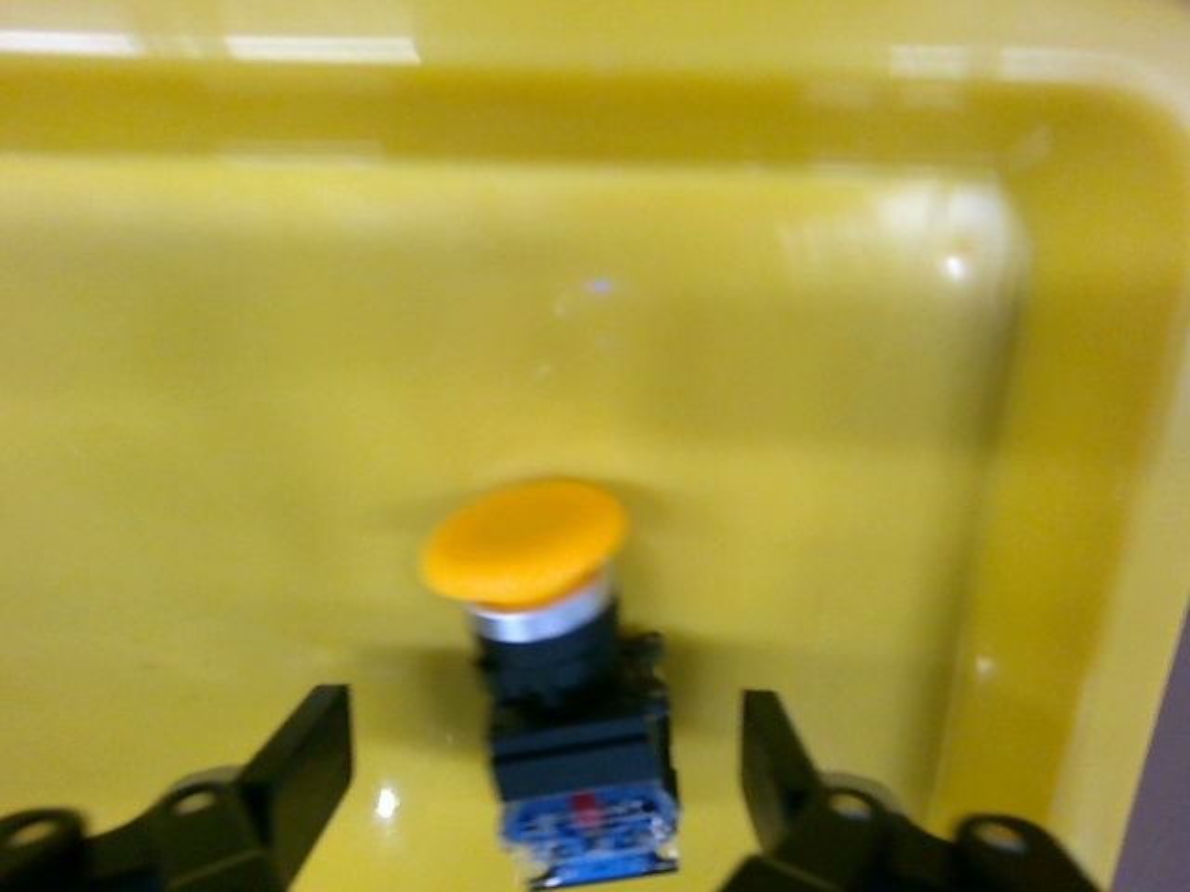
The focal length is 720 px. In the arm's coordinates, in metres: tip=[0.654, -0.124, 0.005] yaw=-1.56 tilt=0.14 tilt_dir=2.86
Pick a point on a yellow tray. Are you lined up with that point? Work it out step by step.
Yellow tray: at (820, 277)
Where the gripper would land: (552, 710)
Offset right in the picture ≈ 0.056 m
Offset up in the picture ≈ 0.096 m
Picture right, in the arm's axes = (cos(yaw), sin(yaw)) = (cos(-1.56), sin(-1.56)) = (0.011, -1.000)
Picture up, in the arm's axes = (-sin(yaw), cos(yaw)) = (1.000, 0.011)
Move = offset right * picture right + offset up * picture up = 0.056 * (0.011, -1.000) + 0.096 * (1.000, 0.011) = (0.097, -0.055) m
Target = tip + move = (0.654, -0.124) + (0.097, -0.055) = (0.751, -0.179) m
Distance to move = sqrt(0.097^2 + (-0.055)^2) = 0.112 m
Lined up (within 0.02 m)? 0.112 >= 0.02, so no
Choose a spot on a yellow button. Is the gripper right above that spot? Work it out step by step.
Yellow button: at (523, 547)
Where the gripper would land: (552, 710)
Offset right in the picture ≈ -0.001 m
Offset up in the picture ≈ 0.049 m
Picture right, in the arm's axes = (cos(yaw), sin(yaw)) = (cos(-1.56), sin(-1.56)) = (0.011, -1.000)
Picture up, in the arm's axes = (-sin(yaw), cos(yaw)) = (1.000, 0.011)
Move = offset right * picture right + offset up * picture up = -0.001 * (0.011, -1.000) + 0.049 * (1.000, 0.011) = (0.049, 0.002) m
Target = tip + move = (0.654, -0.124) + (0.049, 0.002) = (0.703, -0.122) m
Distance to move = sqrt(0.049^2 + 0.002^2) = 0.049 m
Lined up (within 0.02 m)? 0.049 >= 0.02, so no
